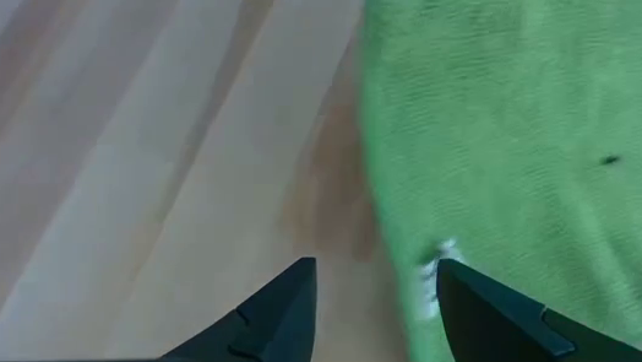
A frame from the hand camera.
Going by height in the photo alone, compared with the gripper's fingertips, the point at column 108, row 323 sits lower.
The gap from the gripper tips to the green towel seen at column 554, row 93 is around 12.0 cm.
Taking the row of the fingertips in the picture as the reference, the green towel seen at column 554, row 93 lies above it.
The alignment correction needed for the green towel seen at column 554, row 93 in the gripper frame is 7.8 cm right and 4.2 cm up.
